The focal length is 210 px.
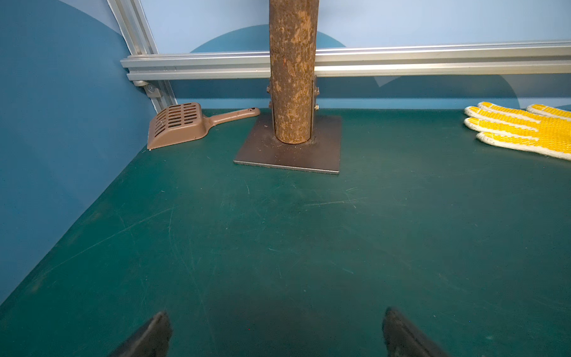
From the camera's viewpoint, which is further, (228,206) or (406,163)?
(406,163)

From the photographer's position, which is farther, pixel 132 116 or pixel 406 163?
pixel 132 116

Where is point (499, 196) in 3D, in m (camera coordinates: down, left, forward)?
(0.019, -0.240, 0.247)

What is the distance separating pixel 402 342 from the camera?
76 millimetres

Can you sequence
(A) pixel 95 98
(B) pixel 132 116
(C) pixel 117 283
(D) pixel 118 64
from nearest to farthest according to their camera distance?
(C) pixel 117 283, (A) pixel 95 98, (D) pixel 118 64, (B) pixel 132 116

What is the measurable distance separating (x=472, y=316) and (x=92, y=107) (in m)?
0.487

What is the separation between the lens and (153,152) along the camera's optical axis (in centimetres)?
32.5

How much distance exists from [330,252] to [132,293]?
0.184m

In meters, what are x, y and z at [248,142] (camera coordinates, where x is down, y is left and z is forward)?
(-0.051, 0.059, 0.329)

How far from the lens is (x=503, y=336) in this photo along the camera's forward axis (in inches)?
6.10

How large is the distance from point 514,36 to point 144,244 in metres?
0.580

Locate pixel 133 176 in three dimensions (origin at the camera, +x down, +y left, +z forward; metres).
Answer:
(-0.003, 0.213, 0.289)

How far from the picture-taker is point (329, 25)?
35.4cm

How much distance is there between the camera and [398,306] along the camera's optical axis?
16.9 centimetres

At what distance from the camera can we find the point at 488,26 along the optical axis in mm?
337

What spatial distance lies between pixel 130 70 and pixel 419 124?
1.604 feet

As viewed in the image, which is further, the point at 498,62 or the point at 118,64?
the point at 118,64

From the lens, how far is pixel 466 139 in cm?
32.4

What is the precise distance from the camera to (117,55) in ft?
1.109

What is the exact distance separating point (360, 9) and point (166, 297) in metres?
0.437

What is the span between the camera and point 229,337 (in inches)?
6.20

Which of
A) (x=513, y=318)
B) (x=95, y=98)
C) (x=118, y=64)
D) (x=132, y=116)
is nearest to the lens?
(x=513, y=318)

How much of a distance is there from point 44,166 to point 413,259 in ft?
1.375
